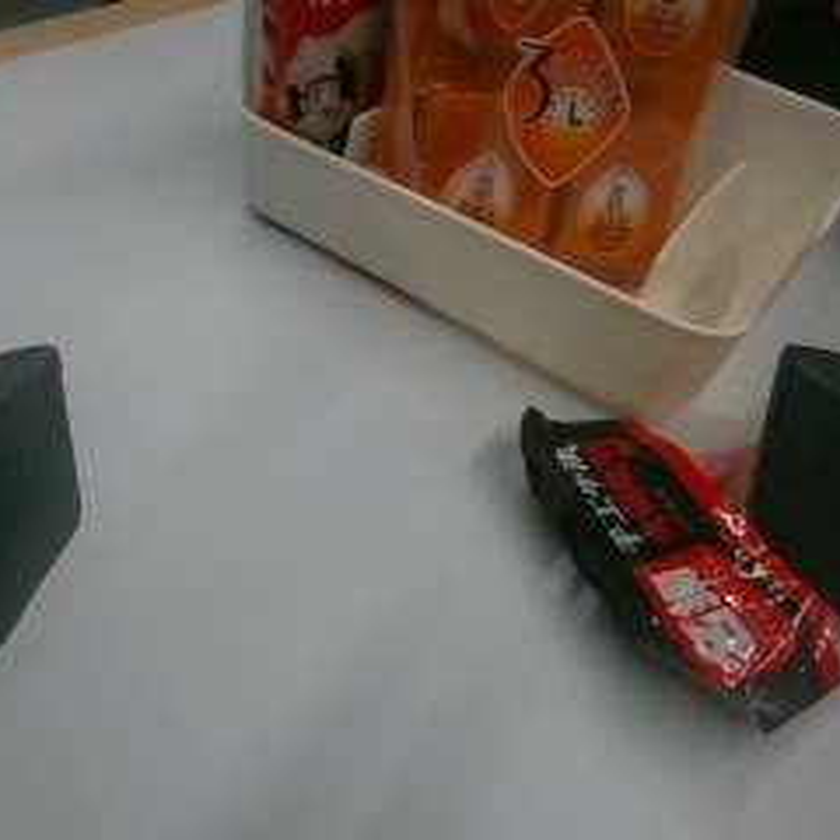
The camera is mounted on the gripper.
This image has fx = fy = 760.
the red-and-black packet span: 0.119 m
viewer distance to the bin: 0.273 m
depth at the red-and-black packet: 0.233 m
